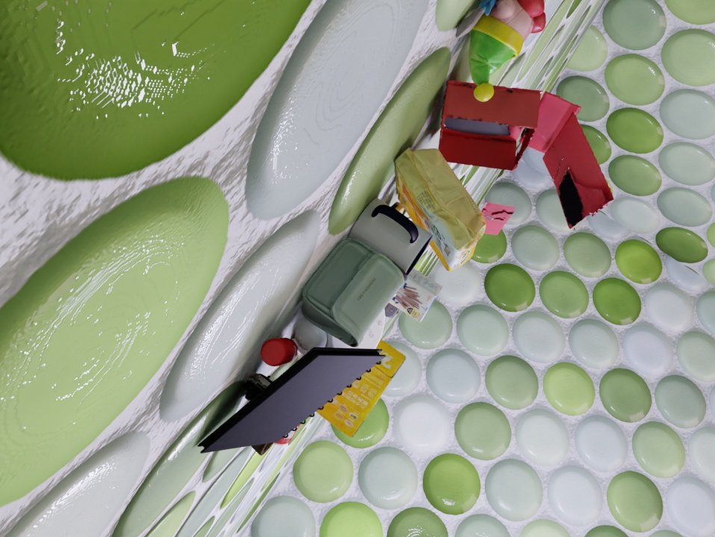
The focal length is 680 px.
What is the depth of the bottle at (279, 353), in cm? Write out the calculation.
Edges: (260, 352), (297, 352)
Physical size ≈ 5.2 cm
Apparent size = 297 − 260 = 37 px
Depth = focal length × physical size ÷ apparent size = 680 × 5.2 ÷ 37 = 95.6 cm
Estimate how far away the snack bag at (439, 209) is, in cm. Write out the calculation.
Edges: (402, 153), (472, 255)
Physical size ≈ 18.4 cm
Apparent size = √((472 − 402)² + (255 − 153)²) = 124 px
Depth = focal length × physical size ÷ apparent size = 680 × 18.4 ÷ 124 = 100.9 cm
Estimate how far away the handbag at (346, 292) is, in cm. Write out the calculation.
Edges: (379, 252), (321, 329)
Physical size ≈ 13.0 cm
Apparent size = √((379 − 321)² + (329 − 252)²) = 96 px
Depth = focal length × physical size ÷ apparent size = 680 × 13.0 ÷ 96 = 92.1 cm
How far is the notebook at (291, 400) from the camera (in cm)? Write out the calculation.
Edges: (201, 452), (384, 355)
Physical size ≈ 28.5 cm
Apparent size = √((384 − 201)² + (452 − 355)²) = 207 px
Depth = focal length × physical size ÷ apparent size = 680 × 28.5 ÷ 207 = 93.6 cm
